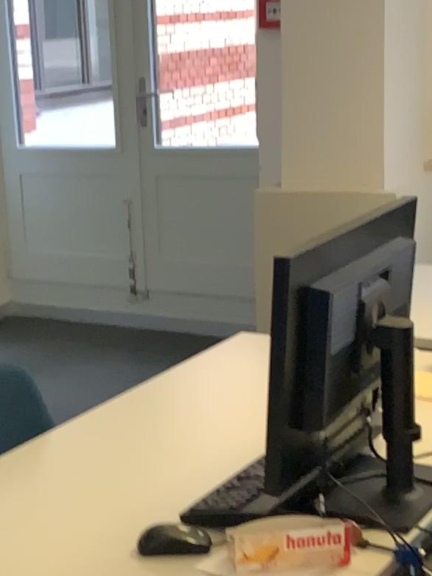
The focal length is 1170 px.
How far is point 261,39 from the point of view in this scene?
146 inches

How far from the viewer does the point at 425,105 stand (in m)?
4.44

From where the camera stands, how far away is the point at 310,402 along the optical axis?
1743 mm

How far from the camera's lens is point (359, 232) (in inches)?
74.6

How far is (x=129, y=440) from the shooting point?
223 centimetres

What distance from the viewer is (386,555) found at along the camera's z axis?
1.71m

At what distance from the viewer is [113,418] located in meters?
2.35

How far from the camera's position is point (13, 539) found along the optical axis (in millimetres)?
1810

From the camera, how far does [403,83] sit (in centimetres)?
355
